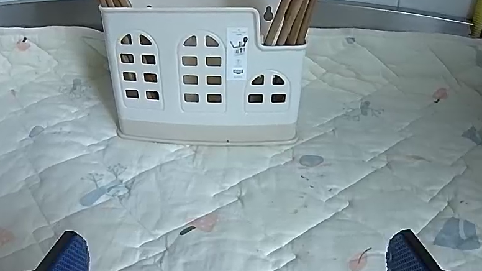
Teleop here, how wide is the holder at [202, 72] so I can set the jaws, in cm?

About 18.4 centimeters.

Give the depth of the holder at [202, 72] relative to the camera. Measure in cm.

About 35.1 centimeters.

